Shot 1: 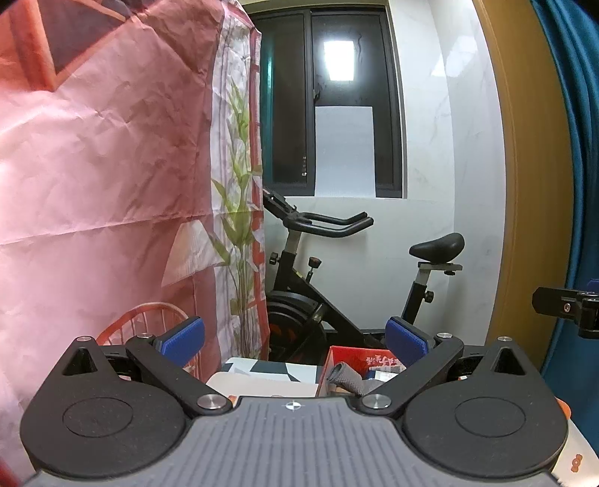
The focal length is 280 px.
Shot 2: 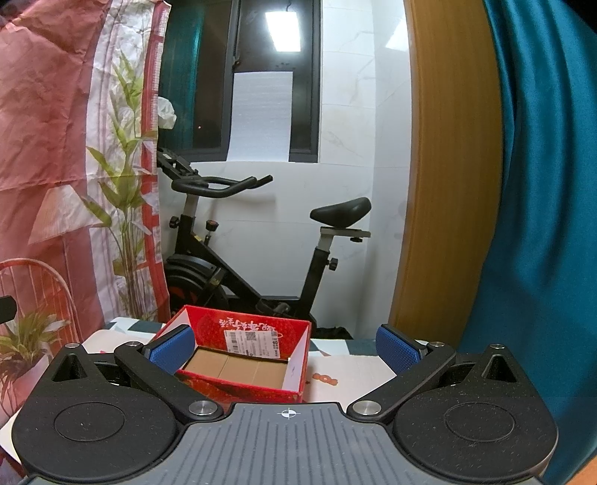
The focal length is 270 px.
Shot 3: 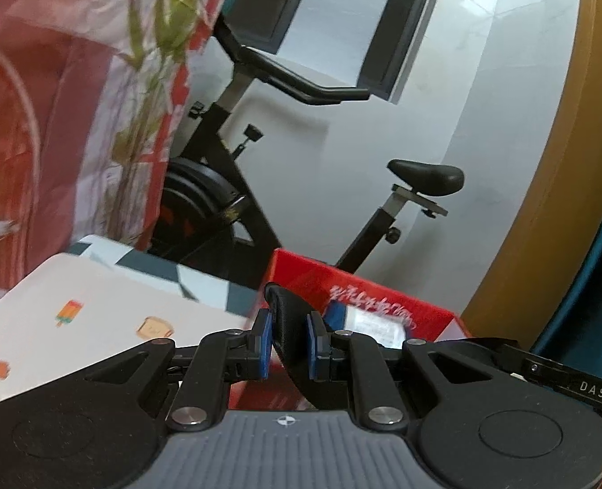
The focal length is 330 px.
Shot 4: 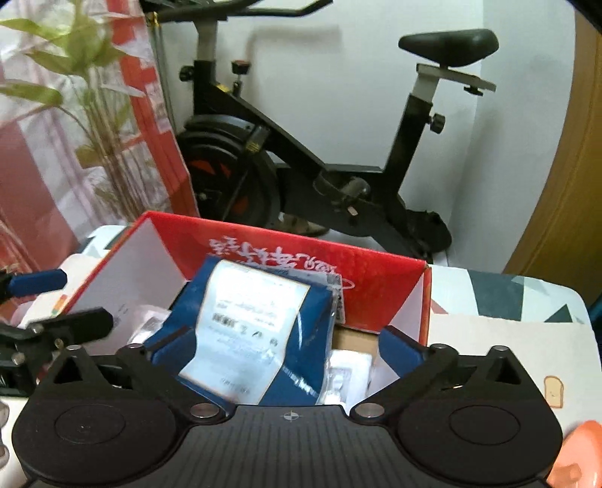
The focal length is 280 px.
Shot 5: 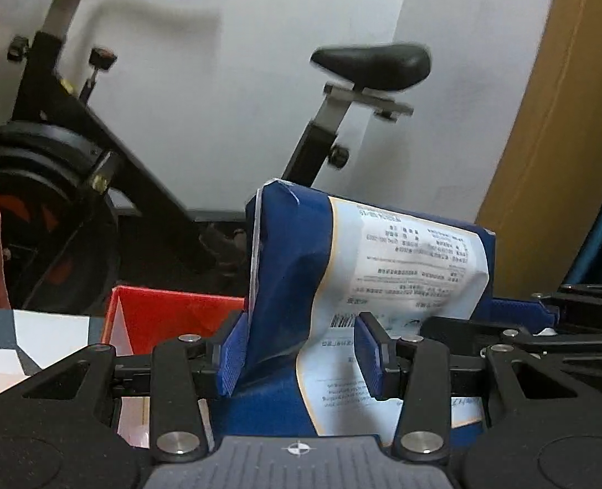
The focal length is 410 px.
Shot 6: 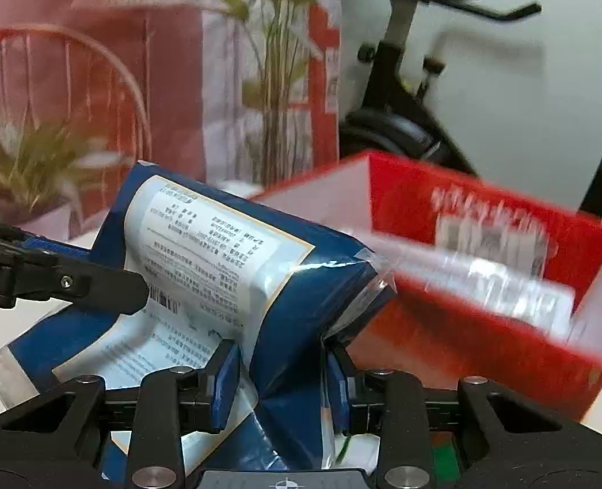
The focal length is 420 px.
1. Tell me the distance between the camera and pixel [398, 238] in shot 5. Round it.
around 6 in
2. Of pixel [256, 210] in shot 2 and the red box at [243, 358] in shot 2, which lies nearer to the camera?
the red box at [243, 358] in shot 2
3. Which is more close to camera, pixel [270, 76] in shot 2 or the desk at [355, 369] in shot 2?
the desk at [355, 369] in shot 2
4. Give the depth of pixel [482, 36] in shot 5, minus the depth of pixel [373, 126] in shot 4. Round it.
-6 in
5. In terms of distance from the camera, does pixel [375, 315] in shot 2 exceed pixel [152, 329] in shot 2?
yes
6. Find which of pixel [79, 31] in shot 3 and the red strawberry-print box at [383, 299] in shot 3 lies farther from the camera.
the red strawberry-print box at [383, 299] in shot 3
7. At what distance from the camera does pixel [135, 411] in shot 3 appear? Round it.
around 2 in
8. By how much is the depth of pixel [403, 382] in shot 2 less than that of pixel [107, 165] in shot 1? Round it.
10 in
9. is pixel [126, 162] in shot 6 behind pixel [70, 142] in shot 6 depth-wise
yes
